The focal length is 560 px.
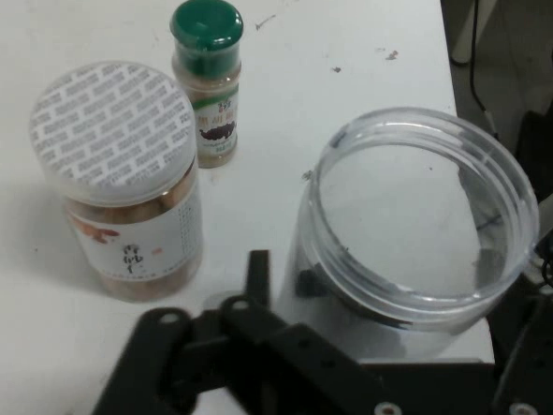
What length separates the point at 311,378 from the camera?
104 mm

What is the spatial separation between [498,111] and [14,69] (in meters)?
0.953

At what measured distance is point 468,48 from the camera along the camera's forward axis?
1.133 m

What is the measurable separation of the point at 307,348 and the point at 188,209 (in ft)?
0.508

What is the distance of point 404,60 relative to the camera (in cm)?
42.7

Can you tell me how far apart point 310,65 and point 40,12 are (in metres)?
0.201

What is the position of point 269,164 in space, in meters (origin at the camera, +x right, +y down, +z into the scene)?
(-0.004, -0.028, 0.368)

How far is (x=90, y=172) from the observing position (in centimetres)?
21.5

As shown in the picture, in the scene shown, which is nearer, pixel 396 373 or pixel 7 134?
pixel 396 373

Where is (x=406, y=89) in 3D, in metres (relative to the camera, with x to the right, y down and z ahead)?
(0.095, -0.086, 0.412)

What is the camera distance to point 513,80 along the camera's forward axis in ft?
3.799

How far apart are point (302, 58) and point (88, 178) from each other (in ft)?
0.807

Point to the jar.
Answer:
[421, 218]

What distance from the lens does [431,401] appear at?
10.7cm

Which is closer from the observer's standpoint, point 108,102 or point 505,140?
point 108,102

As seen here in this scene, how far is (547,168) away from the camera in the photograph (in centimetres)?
102.5

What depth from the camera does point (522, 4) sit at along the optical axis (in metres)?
1.277

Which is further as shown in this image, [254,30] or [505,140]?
[505,140]
